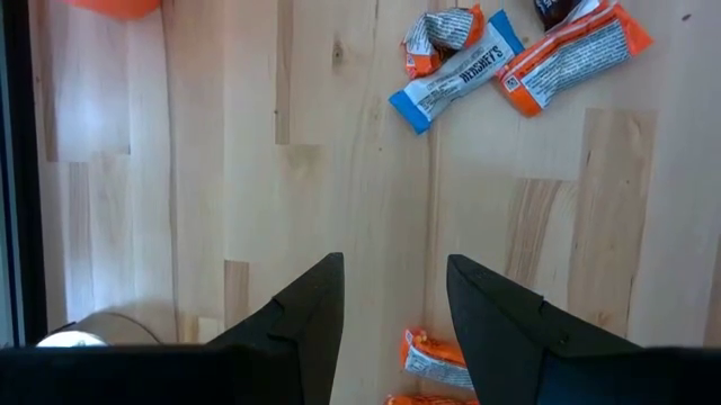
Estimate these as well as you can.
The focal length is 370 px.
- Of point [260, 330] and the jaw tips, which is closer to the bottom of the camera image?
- point [260, 330]
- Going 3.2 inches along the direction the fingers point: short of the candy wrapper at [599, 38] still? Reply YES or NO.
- YES
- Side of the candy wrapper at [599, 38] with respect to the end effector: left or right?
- right
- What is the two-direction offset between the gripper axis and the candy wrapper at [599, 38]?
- right 5.3 inches, then up 3.0 inches
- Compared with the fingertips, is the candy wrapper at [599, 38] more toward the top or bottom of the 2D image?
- top
